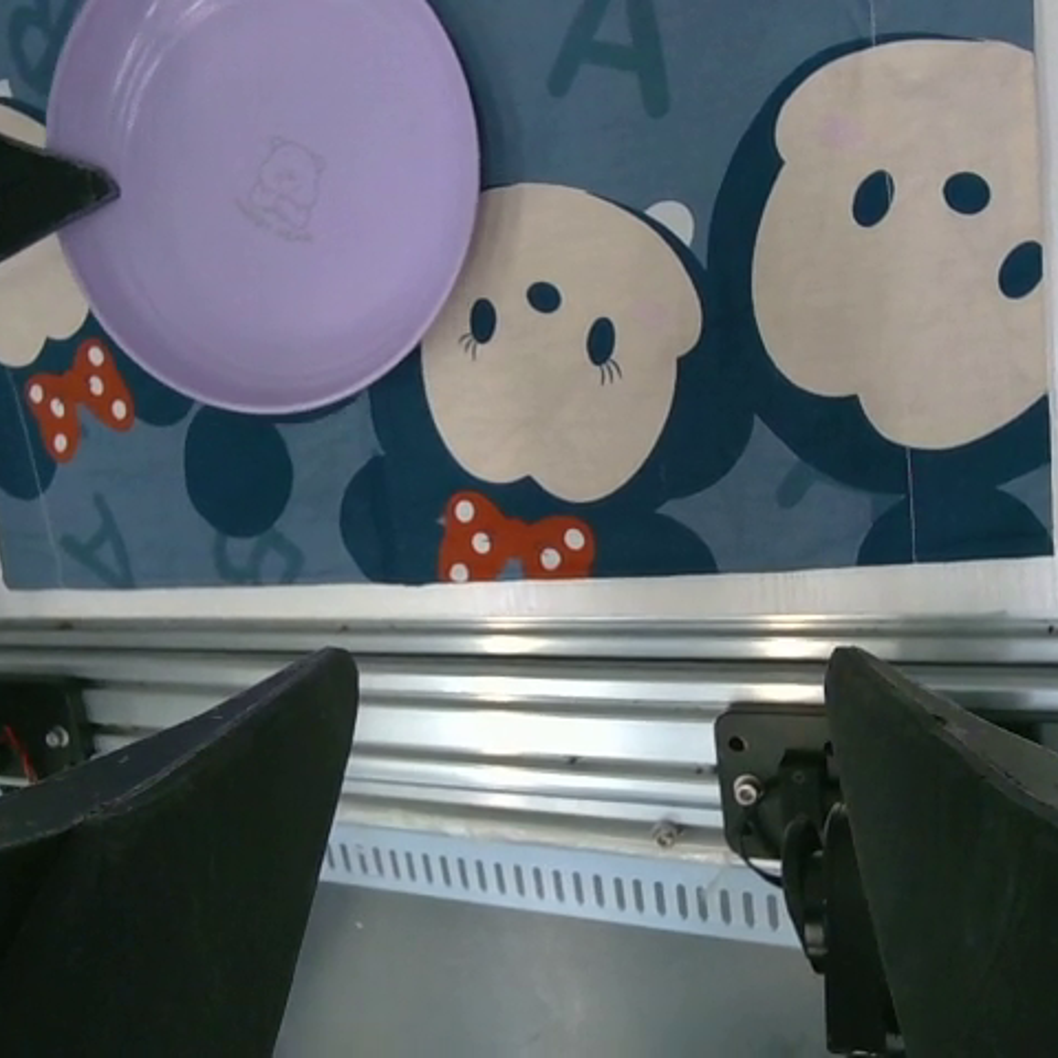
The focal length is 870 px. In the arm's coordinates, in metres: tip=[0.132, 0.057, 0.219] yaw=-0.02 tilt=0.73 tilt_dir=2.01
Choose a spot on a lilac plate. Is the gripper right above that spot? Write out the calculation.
Lilac plate: pixel (285, 142)
Going straight down, the gripper lands at: (790, 474)
Gap right in the picture ≈ -0.233 m
Gap up in the picture ≈ 0.135 m
Picture right, in the arm's axes = (cos(yaw), sin(yaw)) = (cos(-0.02), sin(-0.02)) = (1.000, -0.020)
Picture up, in the arm's axes = (-sin(yaw), cos(yaw)) = (0.020, 1.000)
Move = gap right × picture right + gap up × picture up = -0.233 × (1.000, -0.020) + 0.135 × (0.020, 1.000) = (-0.230, 0.140) m
New position = tip + move = (0.132, 0.057) + (-0.230, 0.140) = (-0.098, 0.197) m
Length of the move = √((-0.230)² + 0.140²) = 0.269 m
Lined up (within 0.02 m)? 0.269 ≥ 0.02, so no
